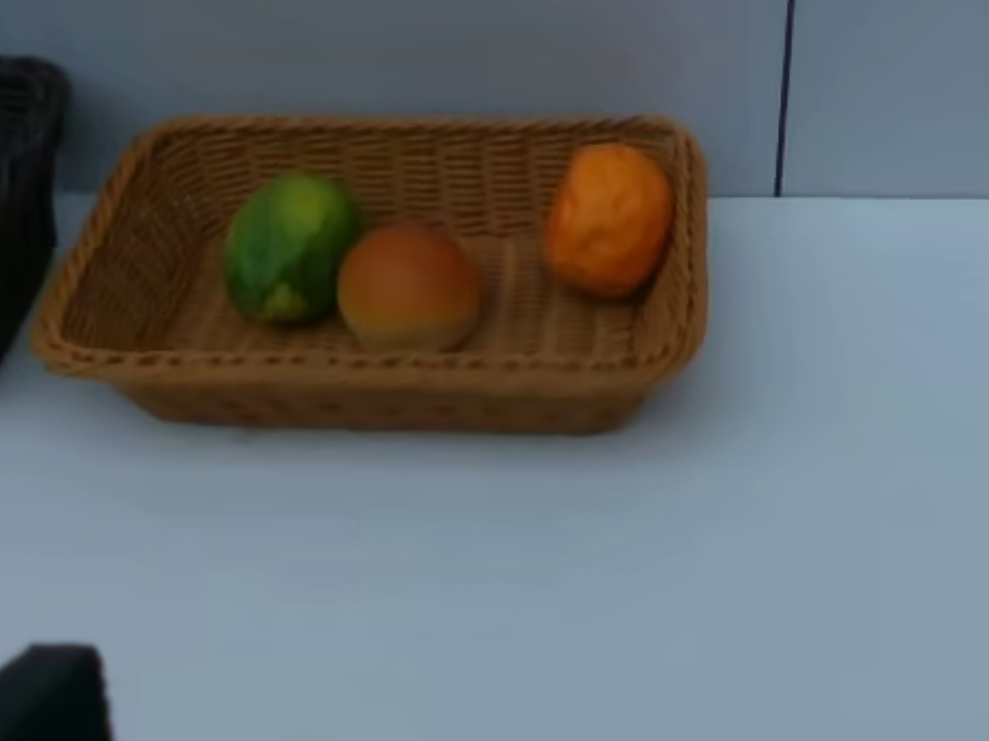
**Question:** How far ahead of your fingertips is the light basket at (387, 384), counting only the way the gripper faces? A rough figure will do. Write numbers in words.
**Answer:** forty-one centimetres

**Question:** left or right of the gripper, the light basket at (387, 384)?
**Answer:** left

